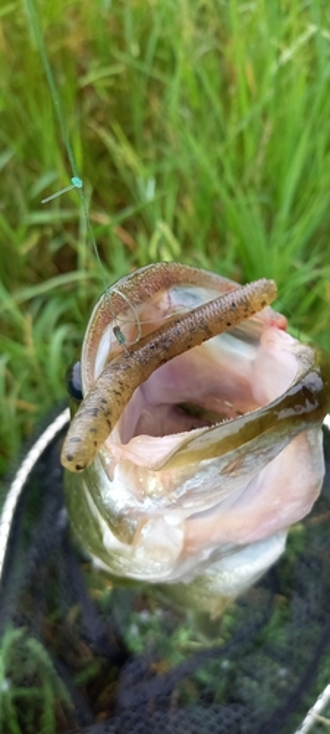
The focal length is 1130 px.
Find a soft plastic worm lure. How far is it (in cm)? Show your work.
Position in the image: (150, 361)
Endpoints: (62, 451), (264, 279)
Span in pixels = sqrt((264 - 62)^2 + (451 - 279)^2) = 265 px
Actual span ≈ 9.5 cm
Distance from the camera = focal length * actual span / span in pixels = 1130 * 9.5 / 265 = 40.5 cm
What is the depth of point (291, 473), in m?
0.416
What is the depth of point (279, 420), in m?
0.384
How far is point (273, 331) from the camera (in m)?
0.426
